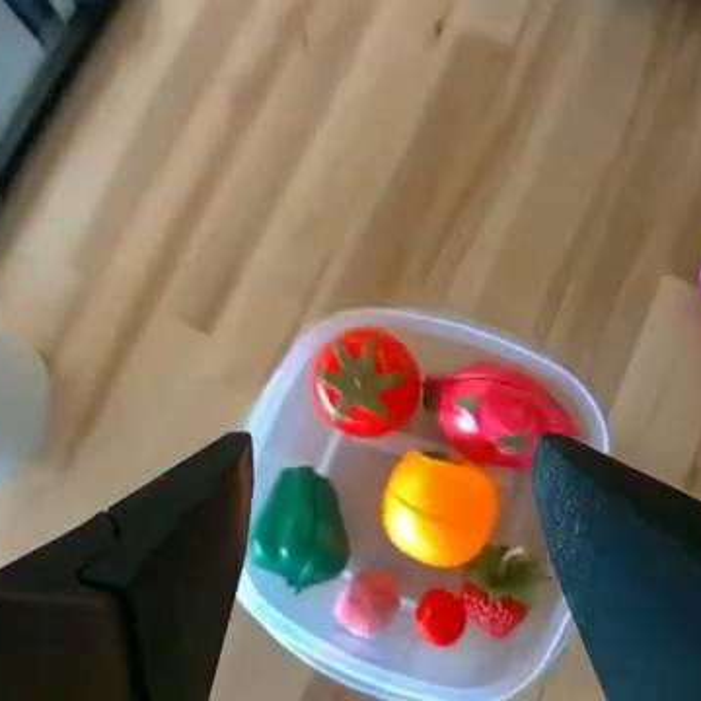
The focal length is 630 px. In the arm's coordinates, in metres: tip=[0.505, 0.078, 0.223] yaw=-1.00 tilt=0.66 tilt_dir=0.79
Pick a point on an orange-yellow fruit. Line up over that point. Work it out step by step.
Orange-yellow fruit: pixel (441, 499)
Spot straight below the gripper: (442, 513)
Gap right in the image ≈ -0.001 m
Gap up in the image ≈ 0.006 m
Image right, in the arm's axes = (cos(yaw), sin(yaw)) = (cos(-1.00), sin(-1.00)) = (0.540, -0.841)
Image up, in the arm's axes = (-sin(yaw), cos(yaw)) = (0.841, 0.540)
Move = gap right · image right + gap up · image up = -0.001 · (0.540, -0.841) + 0.006 · (0.841, 0.540) = (0.005, 0.004) m
New position = tip + move = (0.505, 0.078) + (0.005, 0.004) = (0.510, 0.082) m
Distance to move = √(0.005² + 0.004²) = 0.006 m
Lined up before the move (within 0.02 m)? 0.006 < 0.02, so yes
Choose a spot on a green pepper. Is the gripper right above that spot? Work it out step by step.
Green pepper: pixel (300, 526)
Spot straight below the gripper: (442, 513)
Gap right in the image ≈ -0.064 m
Gap up in the image ≈ -0.004 m
Image right, in the arm's axes = (cos(yaw), sin(yaw)) = (cos(-1.00), sin(-1.00)) = (0.540, -0.841)
Image up, in the arm's axes = (-sin(yaw), cos(yaw)) = (0.841, 0.540)
Move = gap right · image right + gap up · image up = -0.064 · (0.540, -0.841) + (-0.004) · (0.841, 0.540) = (-0.038, 0.052) m
New position = tip + move = (0.505, 0.078) + (-0.038, 0.052) = (0.467, 0.130) m
Distance to move = √((-0.038)² + 0.052²) = 0.064 m
Lined up (within 0.02 m)? 0.064 ≥ 0.02, so no
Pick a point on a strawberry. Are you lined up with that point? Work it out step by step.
Strawberry: pixel (499, 592)
Spot straight below the gripper: (442, 513)
Gap right in the image ≈ 0.023 m
Gap up in the image ≈ -0.033 m
Image right, in the arm's axes = (cos(yaw), sin(yaw)) = (cos(-1.00), sin(-1.00)) = (0.540, -0.841)
Image up, in the arm's axes = (-sin(yaw), cos(yaw)) = (0.841, 0.540)
Move = gap right · image right + gap up · image up = 0.023 · (0.540, -0.841) + (-0.033) · (0.841, 0.540) = (-0.015, -0.037) m
New position = tip + move = (0.505, 0.078) + (-0.015, -0.037) = (0.490, 0.041) m
Distance to move = √((-0.015)² + (-0.037)²) = 0.040 m
Lined up (within 0.02 m)? 0.040 ≥ 0.02, so no
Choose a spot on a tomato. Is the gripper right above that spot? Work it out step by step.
Tomato: pixel (365, 376)
Spot straight below the gripper: (442, 513)
Gap right in the image ≈ -0.032 m
Gap up in the image ≈ 0.062 m
Image right, in the arm's axes = (cos(yaw), sin(yaw)) = (cos(-1.00), sin(-1.00)) = (0.540, -0.841)
Image up, in the arm's axes = (-sin(yaw), cos(yaw)) = (0.841, 0.540)
Move = gap right · image right + gap up · image up = -0.032 · (0.540, -0.841) + 0.062 · (0.841, 0.540) = (0.035, 0.060) m
New position = tip + move = (0.505, 0.078) + (0.035, 0.060) = (0.540, 0.138) m
Distance to move = √(0.035² + 0.060²) = 0.069 m
Lined up (within 0.02 m)? 0.069 ≥ 0.02, so no
